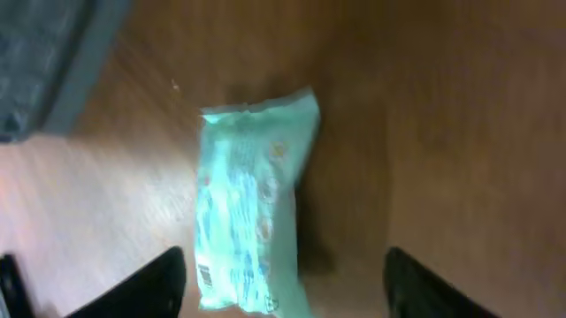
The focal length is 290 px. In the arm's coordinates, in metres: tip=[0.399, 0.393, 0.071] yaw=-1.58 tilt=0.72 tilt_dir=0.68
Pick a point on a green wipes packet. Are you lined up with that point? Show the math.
Green wipes packet: at (246, 266)
Spot straight below the gripper: (345, 233)
Gap right in the picture ≈ -0.042 m
Gap up in the picture ≈ -0.015 m
Picture right, in the arm's axes = (cos(yaw), sin(yaw)) = (cos(-1.58), sin(-1.58)) = (-0.009, -1.000)
Picture up, in the arm's axes = (-sin(yaw), cos(yaw)) = (1.000, -0.009)
Move = gap right * picture right + gap up * picture up = -0.042 * (-0.009, -1.000) + (-0.015) * (1.000, -0.009) = (-0.015, 0.042) m
Goal = tip + move = (0.399, 0.393) + (-0.015, 0.042) = (0.384, 0.435) m
Length of the move = sqrt((-0.015)^2 + 0.042^2) = 0.045 m
Lined up (within 0.02 m)? 0.045 >= 0.02, so no
